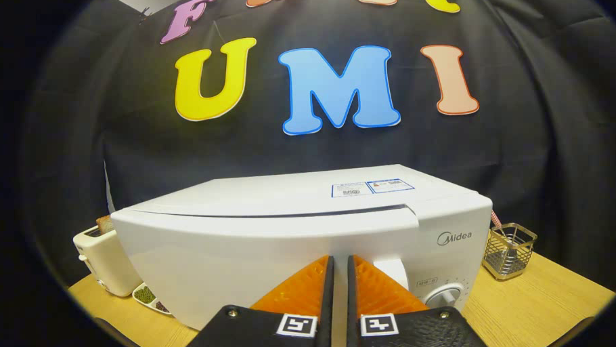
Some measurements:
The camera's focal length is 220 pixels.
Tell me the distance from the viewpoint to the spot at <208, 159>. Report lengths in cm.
Looks like 62.7 centimetres.

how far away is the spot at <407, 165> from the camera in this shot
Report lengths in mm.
569 millimetres or so.

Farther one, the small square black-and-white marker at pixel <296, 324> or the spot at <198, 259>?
That's the spot at <198, 259>.

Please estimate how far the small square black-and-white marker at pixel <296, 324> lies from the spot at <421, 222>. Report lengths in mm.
Around 110 millimetres, point to point.

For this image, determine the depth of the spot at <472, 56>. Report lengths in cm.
Estimated at 50.0 centimetres.

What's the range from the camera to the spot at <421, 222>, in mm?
It's 133 millimetres away.

